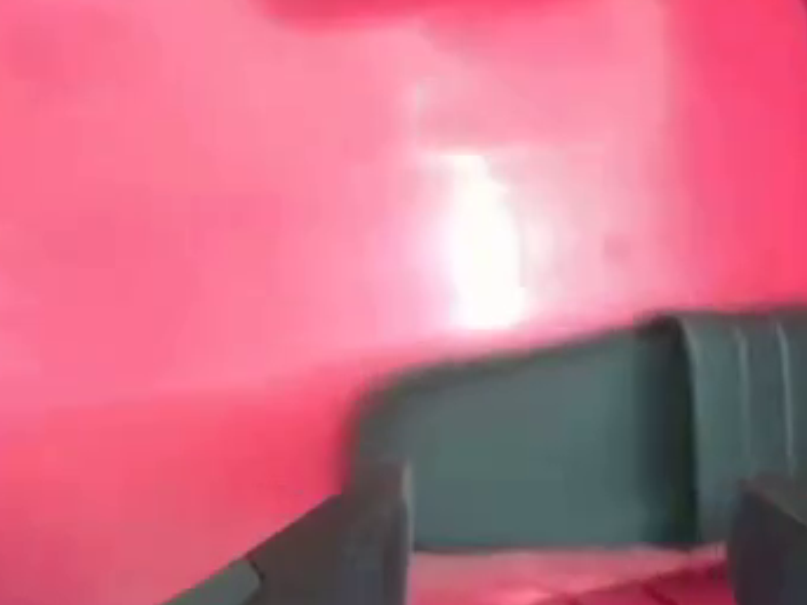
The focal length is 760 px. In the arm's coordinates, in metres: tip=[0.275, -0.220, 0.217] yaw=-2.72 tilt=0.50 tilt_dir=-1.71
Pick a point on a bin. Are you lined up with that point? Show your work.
Bin: at (179, 175)
Going straight down, the gripper lands at: (382, 434)
Error right in the picture ≈ -0.079 m
Error up in the picture ≈ 0.103 m
Picture right, in the arm's axes = (cos(yaw), sin(yaw)) = (cos(-2.72), sin(-2.72)) = (-0.912, -0.409)
Picture up, in the arm's axes = (-sin(yaw), cos(yaw)) = (0.409, -0.912)
Move = error right * picture right + error up * picture up = -0.079 * (-0.912, -0.409) + 0.103 * (0.409, -0.912) = (0.114, -0.062) m
Goal = tip + move = (0.275, -0.220) + (0.114, -0.062) = (0.389, -0.282) m
Distance to move = sqrt(0.114^2 + (-0.062)^2) = 0.130 m
Lined up (within 0.02 m)? 0.130 >= 0.02, so no
